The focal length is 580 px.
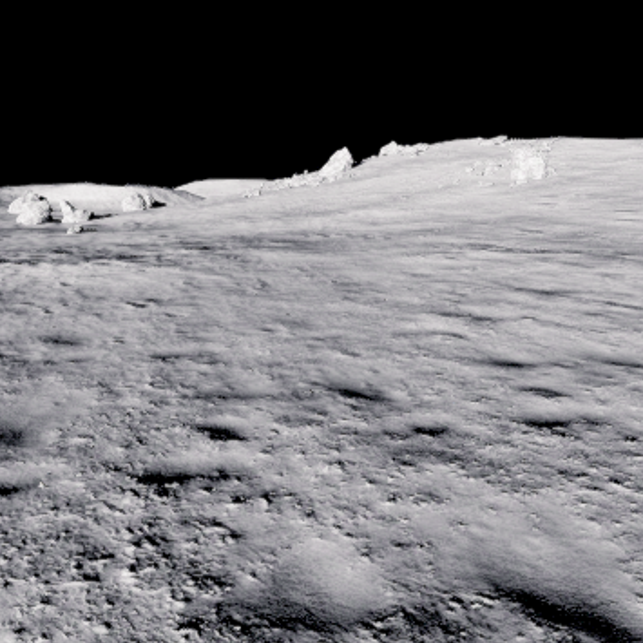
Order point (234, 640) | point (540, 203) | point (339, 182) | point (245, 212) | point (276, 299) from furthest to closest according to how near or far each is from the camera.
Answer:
point (339, 182) → point (245, 212) → point (540, 203) → point (276, 299) → point (234, 640)

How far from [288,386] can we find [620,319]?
22.8 feet

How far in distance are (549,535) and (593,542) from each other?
0.31m

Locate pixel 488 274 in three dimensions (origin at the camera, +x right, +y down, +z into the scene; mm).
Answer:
(4707, -1403, 16136)

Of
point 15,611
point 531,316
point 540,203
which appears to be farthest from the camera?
point 540,203

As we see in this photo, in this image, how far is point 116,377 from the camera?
8646 millimetres

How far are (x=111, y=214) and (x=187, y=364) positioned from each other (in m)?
58.2

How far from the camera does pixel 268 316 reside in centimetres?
1229

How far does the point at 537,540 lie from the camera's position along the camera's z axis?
463 cm

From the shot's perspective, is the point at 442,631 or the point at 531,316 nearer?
the point at 442,631

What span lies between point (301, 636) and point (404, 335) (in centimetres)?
712

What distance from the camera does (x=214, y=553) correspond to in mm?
4606

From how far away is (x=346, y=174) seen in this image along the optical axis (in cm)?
5781

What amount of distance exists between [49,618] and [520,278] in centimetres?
1380

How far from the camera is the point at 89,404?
25.0 feet

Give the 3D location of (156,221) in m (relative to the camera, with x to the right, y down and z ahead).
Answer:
(-13.55, -8.47, 47.65)

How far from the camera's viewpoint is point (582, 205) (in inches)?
1219

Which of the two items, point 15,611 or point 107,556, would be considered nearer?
point 15,611

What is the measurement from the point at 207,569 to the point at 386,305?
355 inches

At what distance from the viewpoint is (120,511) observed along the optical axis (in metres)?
5.20

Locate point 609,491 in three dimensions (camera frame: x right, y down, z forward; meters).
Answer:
(2.54, 1.45, 5.29)

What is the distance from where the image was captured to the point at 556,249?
19.8 metres
